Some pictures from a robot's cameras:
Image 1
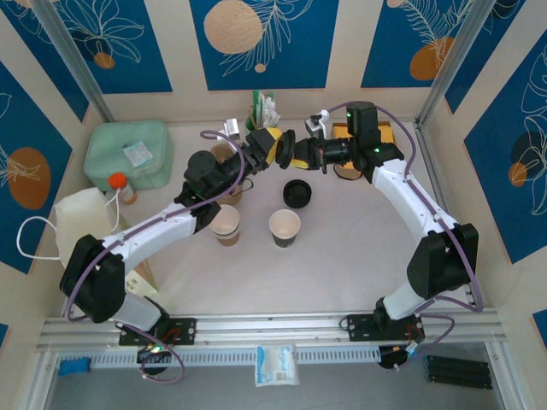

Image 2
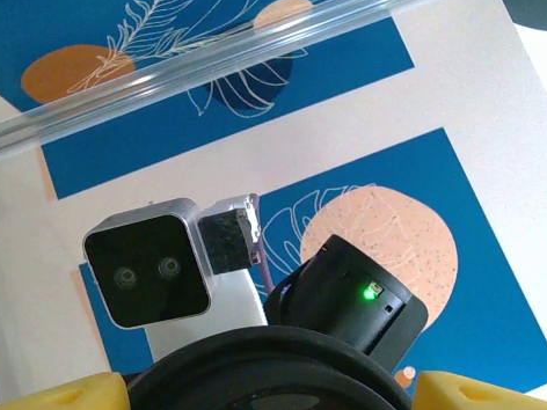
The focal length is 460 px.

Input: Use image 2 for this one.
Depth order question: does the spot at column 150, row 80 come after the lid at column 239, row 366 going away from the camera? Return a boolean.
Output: True
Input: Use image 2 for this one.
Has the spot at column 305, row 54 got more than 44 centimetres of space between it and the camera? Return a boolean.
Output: True
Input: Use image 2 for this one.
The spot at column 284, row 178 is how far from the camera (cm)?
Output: 72.3 centimetres
